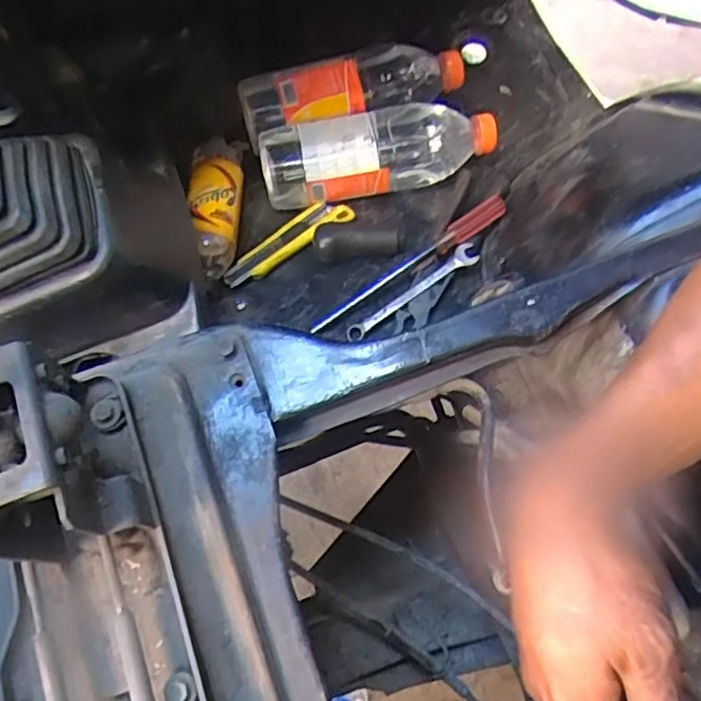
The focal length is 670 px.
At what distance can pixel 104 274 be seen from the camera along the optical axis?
49.7 centimetres

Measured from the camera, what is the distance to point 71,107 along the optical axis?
0.622 metres

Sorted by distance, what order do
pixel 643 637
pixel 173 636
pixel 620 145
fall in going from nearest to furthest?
pixel 643 637
pixel 173 636
pixel 620 145

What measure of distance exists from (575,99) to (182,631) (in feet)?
2.252

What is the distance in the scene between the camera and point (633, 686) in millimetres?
295

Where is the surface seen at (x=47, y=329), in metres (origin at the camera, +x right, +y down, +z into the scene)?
(-0.244, -0.017, 0.536)

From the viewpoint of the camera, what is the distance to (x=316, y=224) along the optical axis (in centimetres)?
70.6

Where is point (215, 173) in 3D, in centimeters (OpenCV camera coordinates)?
(-14.1, -18.4, 69.1)

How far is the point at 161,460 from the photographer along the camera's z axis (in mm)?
401

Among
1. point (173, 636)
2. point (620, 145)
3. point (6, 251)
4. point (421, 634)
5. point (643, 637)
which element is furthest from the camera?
point (421, 634)

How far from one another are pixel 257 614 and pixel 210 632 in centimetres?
2.8

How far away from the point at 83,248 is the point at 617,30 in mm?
1503

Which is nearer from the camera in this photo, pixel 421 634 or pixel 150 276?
pixel 150 276

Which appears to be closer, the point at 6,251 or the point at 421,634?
the point at 6,251

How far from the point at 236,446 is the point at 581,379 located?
29.4 centimetres

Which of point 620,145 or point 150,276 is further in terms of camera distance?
point 620,145

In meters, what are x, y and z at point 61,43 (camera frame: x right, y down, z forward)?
(-0.256, -0.272, 0.588)

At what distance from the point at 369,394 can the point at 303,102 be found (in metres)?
0.400

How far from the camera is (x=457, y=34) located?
0.822 m

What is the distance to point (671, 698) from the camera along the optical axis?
0.288m

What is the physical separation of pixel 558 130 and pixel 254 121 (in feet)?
1.123

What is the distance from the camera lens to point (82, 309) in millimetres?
521

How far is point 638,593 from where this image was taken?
0.298 m
